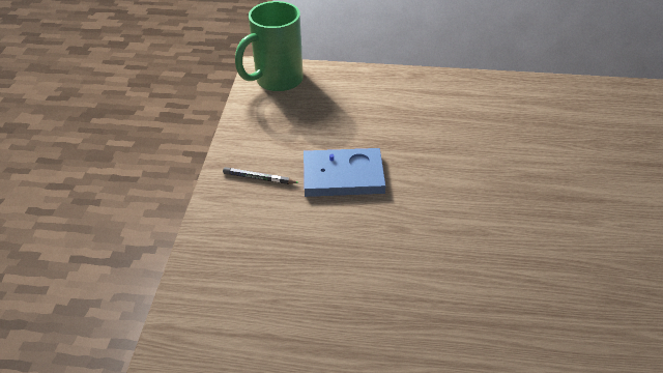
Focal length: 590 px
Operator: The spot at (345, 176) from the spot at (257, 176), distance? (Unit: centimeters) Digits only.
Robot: 10
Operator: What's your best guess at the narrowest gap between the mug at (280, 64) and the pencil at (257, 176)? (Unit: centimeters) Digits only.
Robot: 14
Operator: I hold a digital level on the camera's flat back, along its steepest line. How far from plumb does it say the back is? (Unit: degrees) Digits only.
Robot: 46
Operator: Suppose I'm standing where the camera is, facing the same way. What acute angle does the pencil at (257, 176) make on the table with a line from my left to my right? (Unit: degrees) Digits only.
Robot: 13
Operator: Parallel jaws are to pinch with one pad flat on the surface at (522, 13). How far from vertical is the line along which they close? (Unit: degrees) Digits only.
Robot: 90
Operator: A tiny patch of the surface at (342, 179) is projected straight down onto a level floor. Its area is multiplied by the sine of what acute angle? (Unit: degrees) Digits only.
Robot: 90
